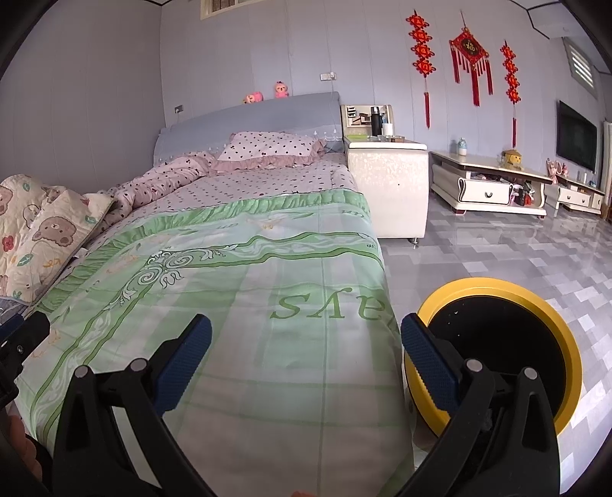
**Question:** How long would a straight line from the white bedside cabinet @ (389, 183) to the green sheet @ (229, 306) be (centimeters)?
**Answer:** Around 110.6 cm.

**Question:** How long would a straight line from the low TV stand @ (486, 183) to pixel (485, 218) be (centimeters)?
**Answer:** Around 30.3 cm.

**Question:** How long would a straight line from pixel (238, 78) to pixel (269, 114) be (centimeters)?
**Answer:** Around 68.4 cm.

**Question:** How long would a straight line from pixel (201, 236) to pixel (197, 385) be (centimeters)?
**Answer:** Around 49.0 cm.

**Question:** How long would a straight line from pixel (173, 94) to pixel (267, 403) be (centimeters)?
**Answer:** Around 307.3 cm.

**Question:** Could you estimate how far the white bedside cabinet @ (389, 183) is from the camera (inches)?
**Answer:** Roughly 46.7 in.

